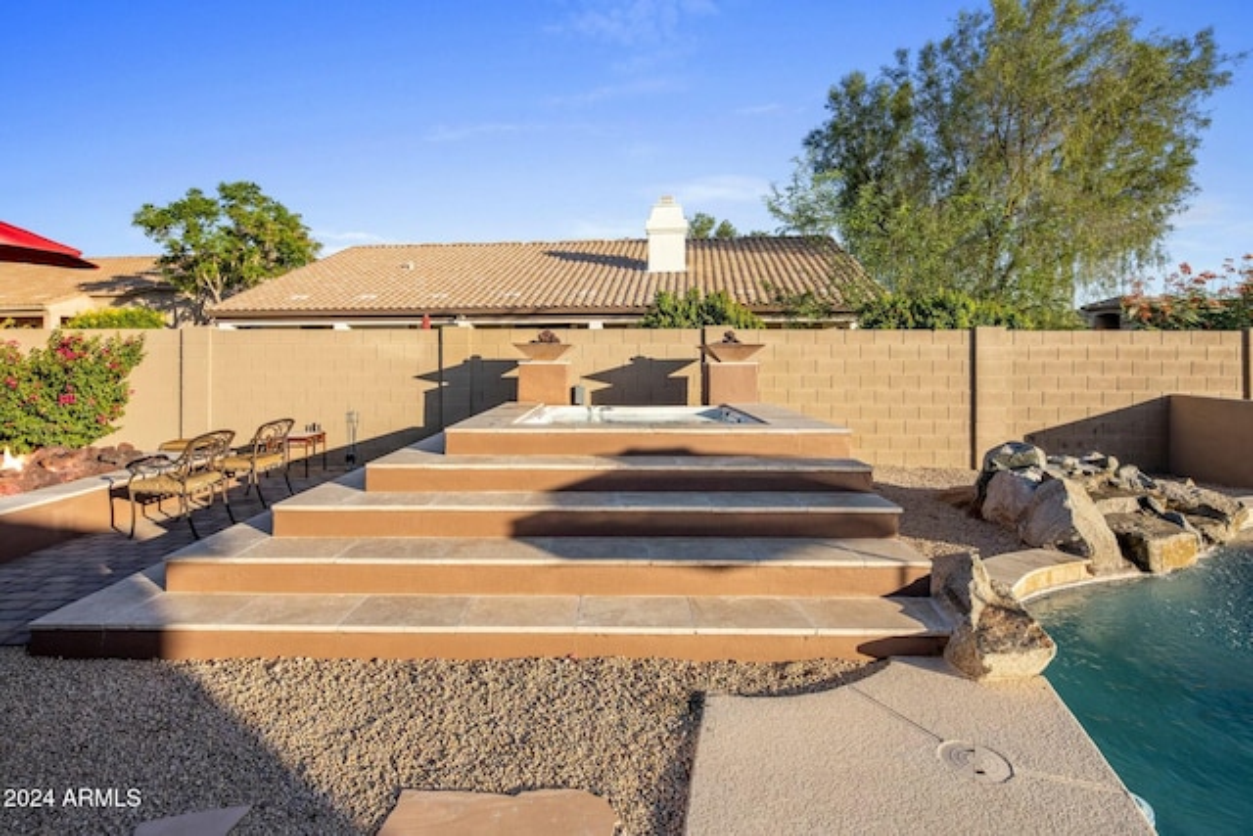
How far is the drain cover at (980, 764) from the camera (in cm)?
252.7
